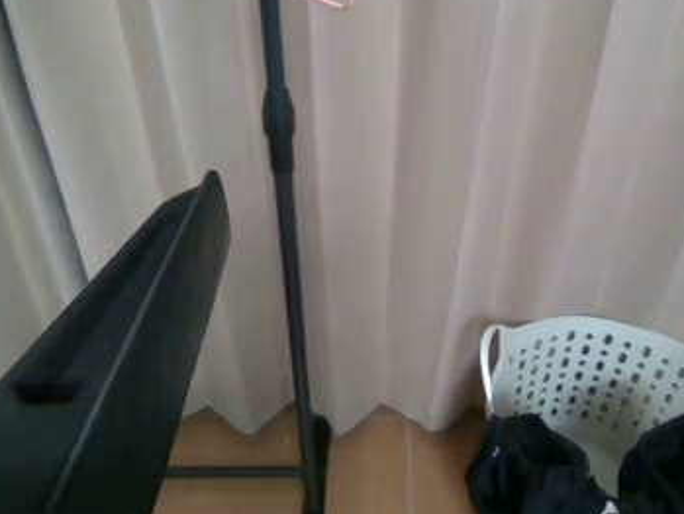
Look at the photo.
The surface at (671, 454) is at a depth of 887 mm.
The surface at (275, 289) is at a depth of 1169 mm.
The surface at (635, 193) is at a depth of 950 mm.
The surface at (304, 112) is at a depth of 873 mm.
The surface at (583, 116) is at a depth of 857 mm.
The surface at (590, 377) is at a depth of 1217 mm.
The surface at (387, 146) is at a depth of 977 mm.
